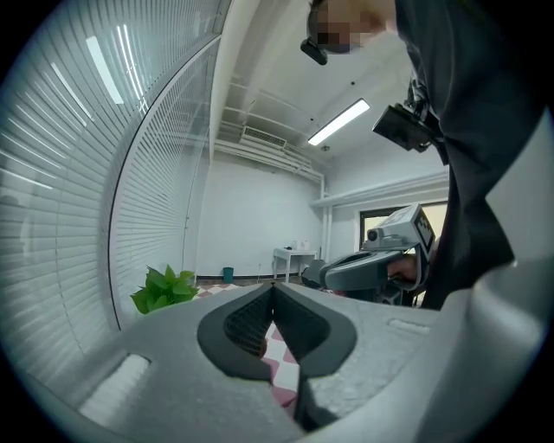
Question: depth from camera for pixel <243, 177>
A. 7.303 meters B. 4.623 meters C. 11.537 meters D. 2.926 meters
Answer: D

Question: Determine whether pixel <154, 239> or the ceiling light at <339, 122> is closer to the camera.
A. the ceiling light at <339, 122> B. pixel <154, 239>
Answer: B

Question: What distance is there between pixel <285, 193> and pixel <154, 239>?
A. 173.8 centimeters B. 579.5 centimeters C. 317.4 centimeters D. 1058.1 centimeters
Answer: C

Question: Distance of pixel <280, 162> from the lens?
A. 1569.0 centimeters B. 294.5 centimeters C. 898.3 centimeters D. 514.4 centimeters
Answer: B

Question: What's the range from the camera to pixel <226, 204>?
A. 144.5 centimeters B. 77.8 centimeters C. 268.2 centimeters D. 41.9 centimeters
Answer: C

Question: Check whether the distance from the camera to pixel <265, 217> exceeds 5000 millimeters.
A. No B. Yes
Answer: A

